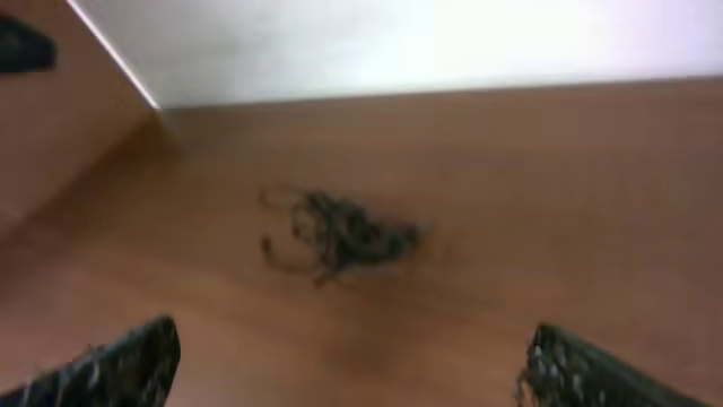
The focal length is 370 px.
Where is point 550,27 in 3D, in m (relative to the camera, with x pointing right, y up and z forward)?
(0.264, 0.240, 0.499)

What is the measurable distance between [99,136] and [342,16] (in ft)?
2.33

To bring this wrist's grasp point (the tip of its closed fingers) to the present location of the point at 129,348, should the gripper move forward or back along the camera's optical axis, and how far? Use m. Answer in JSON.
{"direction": "back", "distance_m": 0.020}

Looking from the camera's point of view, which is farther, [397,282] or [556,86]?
[556,86]

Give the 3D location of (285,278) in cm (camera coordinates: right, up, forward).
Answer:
(-8.8, -9.1, 44.3)

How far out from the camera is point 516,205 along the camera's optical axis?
0.41 meters

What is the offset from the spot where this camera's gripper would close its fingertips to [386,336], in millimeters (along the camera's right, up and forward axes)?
(28, -94, 258)

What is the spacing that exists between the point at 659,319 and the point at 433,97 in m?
0.44

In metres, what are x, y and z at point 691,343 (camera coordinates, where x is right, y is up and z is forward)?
(0.251, -0.106, 0.274)

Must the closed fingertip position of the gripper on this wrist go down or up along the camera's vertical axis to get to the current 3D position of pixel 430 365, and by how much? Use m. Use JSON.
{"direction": "down", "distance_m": 0.108}

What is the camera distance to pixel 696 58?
1.506 ft

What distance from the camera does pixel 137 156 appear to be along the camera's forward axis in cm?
83.0

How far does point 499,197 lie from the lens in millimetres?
426

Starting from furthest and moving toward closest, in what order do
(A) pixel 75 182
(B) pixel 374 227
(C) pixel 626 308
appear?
(A) pixel 75 182, (B) pixel 374 227, (C) pixel 626 308

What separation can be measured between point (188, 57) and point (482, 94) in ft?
2.15

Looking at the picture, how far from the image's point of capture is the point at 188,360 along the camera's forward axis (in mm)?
405

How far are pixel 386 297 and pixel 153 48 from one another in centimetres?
83.2

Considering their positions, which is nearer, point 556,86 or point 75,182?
point 556,86

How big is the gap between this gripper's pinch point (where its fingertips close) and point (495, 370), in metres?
0.26

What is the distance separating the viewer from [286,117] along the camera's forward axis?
2.411ft

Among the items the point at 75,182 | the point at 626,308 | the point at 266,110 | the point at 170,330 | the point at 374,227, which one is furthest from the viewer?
the point at 75,182

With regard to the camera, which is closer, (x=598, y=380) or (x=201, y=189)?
(x=598, y=380)

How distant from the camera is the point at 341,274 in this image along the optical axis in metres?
0.42

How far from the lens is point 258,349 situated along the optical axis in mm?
386

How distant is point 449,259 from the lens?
0.39m

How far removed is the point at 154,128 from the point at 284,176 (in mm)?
537

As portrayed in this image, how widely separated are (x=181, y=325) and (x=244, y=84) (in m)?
0.56
